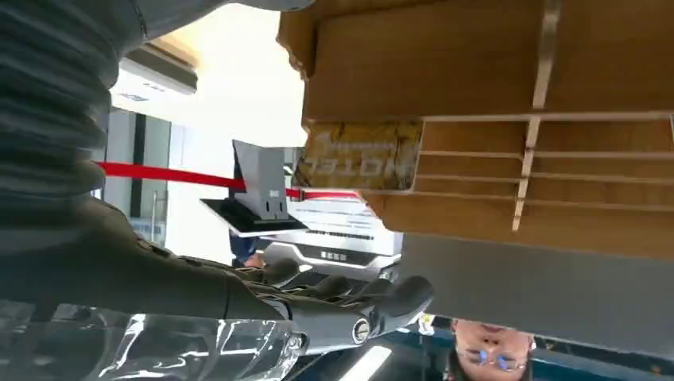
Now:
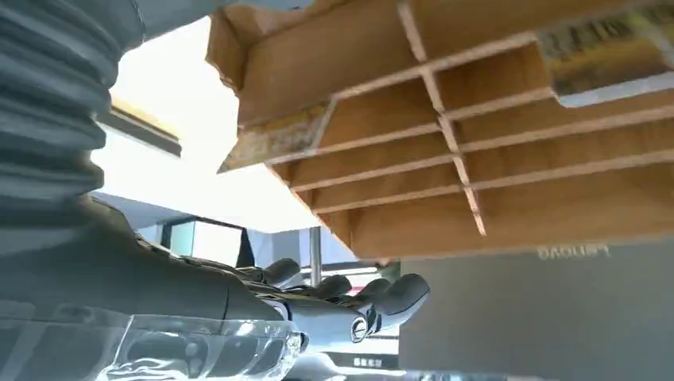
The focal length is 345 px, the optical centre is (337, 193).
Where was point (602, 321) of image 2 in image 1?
[579, 290]
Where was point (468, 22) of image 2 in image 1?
[600, 76]
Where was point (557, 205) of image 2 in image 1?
[590, 216]
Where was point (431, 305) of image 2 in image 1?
[431, 257]
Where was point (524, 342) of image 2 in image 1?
[508, 299]
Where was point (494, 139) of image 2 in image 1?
[569, 175]
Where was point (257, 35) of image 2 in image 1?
[333, 9]
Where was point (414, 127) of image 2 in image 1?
[495, 152]
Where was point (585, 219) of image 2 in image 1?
[612, 235]
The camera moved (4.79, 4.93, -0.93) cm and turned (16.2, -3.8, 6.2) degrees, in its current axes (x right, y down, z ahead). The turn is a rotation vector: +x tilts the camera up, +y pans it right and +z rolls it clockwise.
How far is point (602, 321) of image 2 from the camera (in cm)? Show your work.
In image 1: (579, 290)
Lens distortion: small
With the camera's turn undone = (579, 290) rotated by (-16.2, 3.8, -6.2) degrees = (666, 382)
Shift in x = 666 - 602 = 64 px
Pixels from centre = 666 - 337 = 329 px
Depth = (focal length * move right - pixels from centre * move ahead) / shift = (345 * 4.79 - 329 * (-0.93)) / 64 = (1652.55 - (-305.97)) / 64 = 1958.52 / 64 = 30.6 cm
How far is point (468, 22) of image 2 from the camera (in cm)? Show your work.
In image 1: (600, 76)
Lens distortion: small
With the camera's turn undone = (600, 76) rotated by (-16.2, 3.8, -6.2) degrees = (610, 146)
Shift in x = 610 - 468 = 142 px
Pixels from centre = 610 - 337 = 273 px
Depth = (focal length * move right - pixels from centre * move ahead) / shift = (345 * 4.79 - 273 * (-0.93)) / 142 = (1652.55 - (-253.89)) / 142 = 1906.44 / 142 = 13.4 cm
